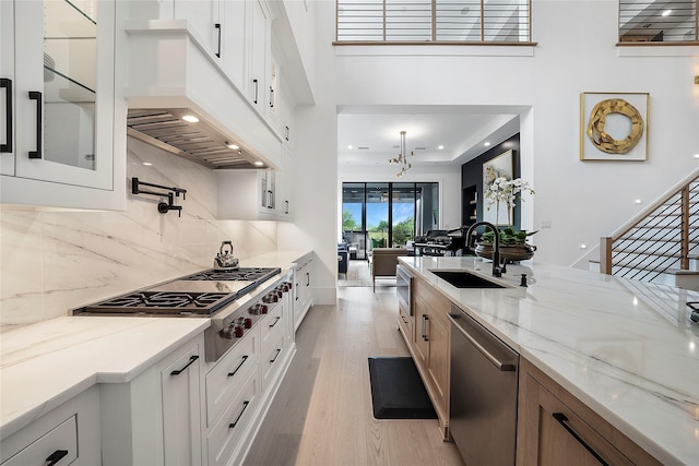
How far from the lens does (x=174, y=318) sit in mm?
1152

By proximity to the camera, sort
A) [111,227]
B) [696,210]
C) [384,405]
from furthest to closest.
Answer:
1. [696,210]
2. [384,405]
3. [111,227]

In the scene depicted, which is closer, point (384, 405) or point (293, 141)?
point (384, 405)

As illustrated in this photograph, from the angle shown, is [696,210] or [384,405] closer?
[384,405]

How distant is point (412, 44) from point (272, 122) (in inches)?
129

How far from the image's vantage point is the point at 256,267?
7.86 feet

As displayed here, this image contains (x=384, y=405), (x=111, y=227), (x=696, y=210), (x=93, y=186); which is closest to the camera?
(x=93, y=186)

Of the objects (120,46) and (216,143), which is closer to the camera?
(120,46)

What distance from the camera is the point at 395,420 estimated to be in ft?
6.18

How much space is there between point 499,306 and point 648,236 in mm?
5035

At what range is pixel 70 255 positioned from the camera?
1188 millimetres

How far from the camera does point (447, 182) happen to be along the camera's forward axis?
31.0ft

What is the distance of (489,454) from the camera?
111 cm

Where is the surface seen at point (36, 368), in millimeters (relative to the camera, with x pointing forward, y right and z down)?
(729, -769, 333)

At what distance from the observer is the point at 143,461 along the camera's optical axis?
2.67ft

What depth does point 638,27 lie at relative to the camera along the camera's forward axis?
17.1 ft

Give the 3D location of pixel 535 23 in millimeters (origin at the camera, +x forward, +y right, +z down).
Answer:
(4586, 2875, -3238)

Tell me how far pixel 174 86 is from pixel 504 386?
1.58m

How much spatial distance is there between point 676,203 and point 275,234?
5616mm

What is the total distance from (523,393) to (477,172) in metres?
8.12

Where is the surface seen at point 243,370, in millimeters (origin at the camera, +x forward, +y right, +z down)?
(1530, -549, 709)

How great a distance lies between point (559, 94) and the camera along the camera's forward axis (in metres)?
4.56

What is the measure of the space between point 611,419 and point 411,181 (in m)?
9.36
